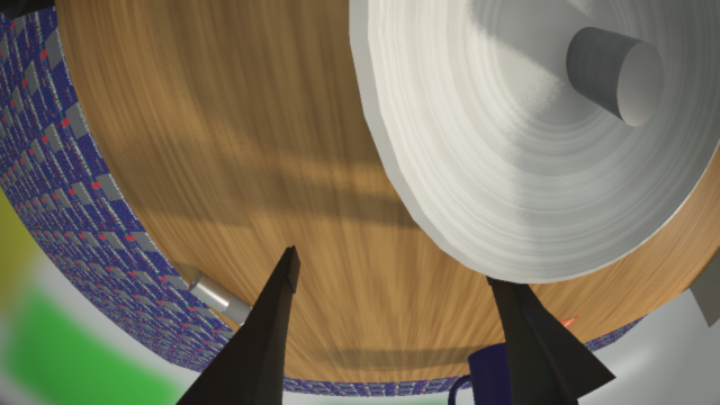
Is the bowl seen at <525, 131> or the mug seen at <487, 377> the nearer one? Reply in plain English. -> The bowl is nearer.
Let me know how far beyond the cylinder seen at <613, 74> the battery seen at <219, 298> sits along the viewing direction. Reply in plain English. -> Estimated 11.6 centimeters.
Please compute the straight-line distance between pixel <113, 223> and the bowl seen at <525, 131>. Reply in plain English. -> Looks like 186.1 centimeters.
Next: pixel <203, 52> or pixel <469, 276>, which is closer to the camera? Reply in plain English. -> It's pixel <203, 52>.
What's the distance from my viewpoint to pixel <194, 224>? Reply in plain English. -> 13.5 centimeters, roughly.
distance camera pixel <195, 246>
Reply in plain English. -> It's roughly 14.8 centimeters from the lens.
